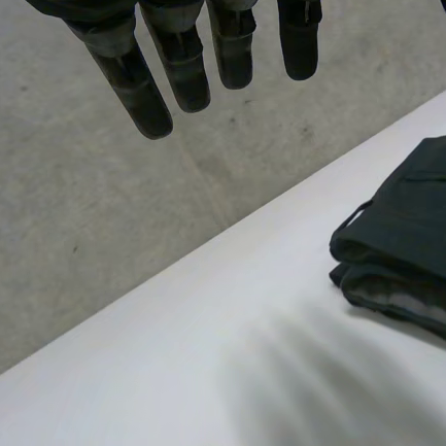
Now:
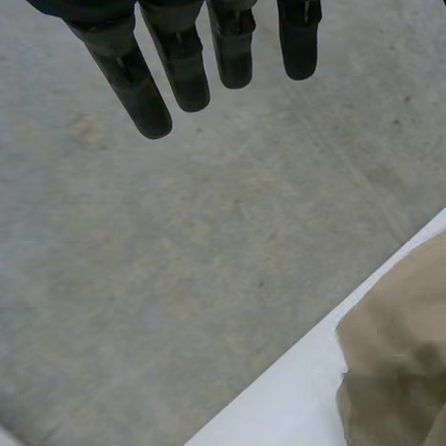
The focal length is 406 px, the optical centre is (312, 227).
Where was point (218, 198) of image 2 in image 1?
[38, 159]
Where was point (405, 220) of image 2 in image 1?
[228, 209]
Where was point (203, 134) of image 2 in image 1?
[28, 93]
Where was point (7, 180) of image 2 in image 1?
out of view
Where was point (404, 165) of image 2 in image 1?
[234, 159]
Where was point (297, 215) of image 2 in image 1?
[121, 189]
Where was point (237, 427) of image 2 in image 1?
[21, 381]
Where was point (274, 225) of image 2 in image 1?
[96, 194]
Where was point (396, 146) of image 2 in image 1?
[229, 141]
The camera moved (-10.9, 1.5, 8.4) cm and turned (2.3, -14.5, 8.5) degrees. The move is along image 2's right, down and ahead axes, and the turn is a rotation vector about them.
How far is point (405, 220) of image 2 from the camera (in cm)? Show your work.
Same point in image 1: (228, 209)
Lens distortion: small
Without the rotation = (228, 209) rotated by (-2.3, 14.5, -8.5) degrees = (331, 230)
Disparity in x = 331 - 405 = -74 px
Pixels from centre = 331 - 312 = 19 px
Depth = (focal length · move right - pixels from centre · move ahead) / disparity = (406 · (-10.9) - 19 · 8.4) / (-74) = (-4425.4 - 159.6) / (-74) = -4585 / (-74) = 62.0 cm
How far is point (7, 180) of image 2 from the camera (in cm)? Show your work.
Same point in image 1: out of view, so can't triangulate
Depth by eye ≈ 49.3 cm
